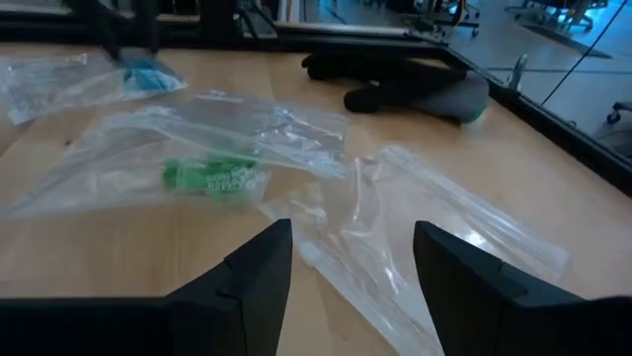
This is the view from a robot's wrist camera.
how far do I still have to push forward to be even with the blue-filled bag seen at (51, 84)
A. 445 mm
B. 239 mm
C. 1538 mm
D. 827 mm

B. 239 mm

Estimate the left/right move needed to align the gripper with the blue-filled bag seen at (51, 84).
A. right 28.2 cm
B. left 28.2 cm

B. left 28.2 cm

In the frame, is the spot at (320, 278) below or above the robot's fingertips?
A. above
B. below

B. below

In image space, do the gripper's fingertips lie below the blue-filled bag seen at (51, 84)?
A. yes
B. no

A. yes

